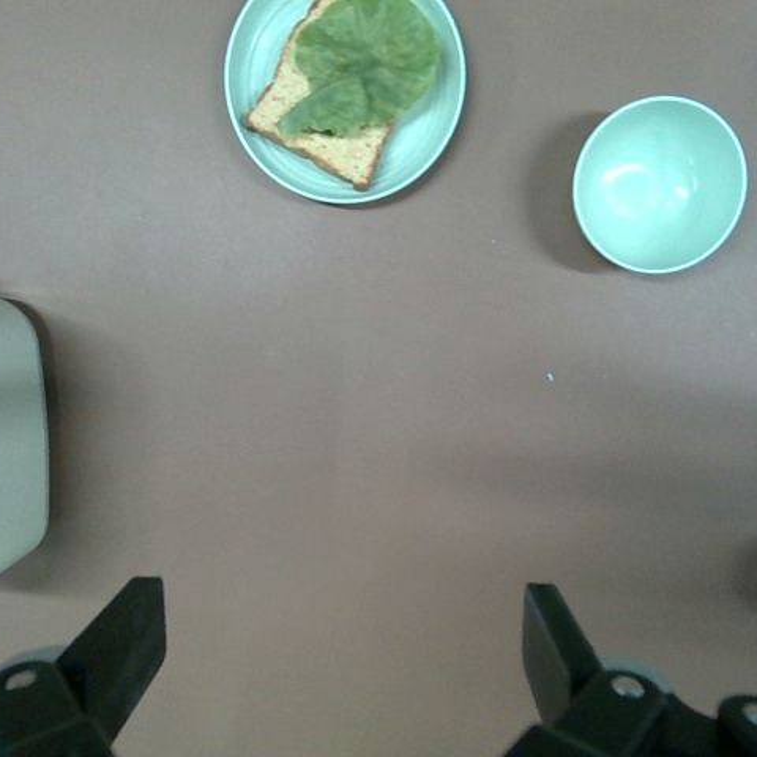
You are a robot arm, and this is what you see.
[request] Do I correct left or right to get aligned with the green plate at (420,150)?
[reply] right
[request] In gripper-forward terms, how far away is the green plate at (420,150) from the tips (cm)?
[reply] 38.0 cm
